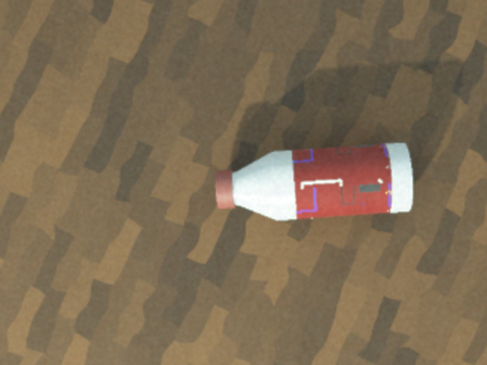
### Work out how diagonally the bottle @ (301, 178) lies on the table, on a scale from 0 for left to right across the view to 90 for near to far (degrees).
4

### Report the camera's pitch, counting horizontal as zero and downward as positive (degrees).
86

